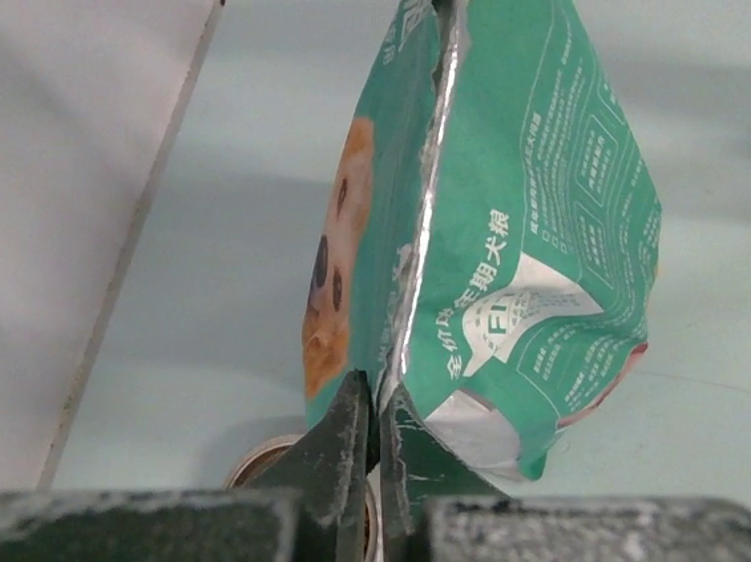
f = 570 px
L/R offset to the teal bag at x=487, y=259 from the tips?
=> Maybe 0.03 metres to the right.
Find the distance between the teal bag and the camera.
=> About 0.17 metres from the camera.
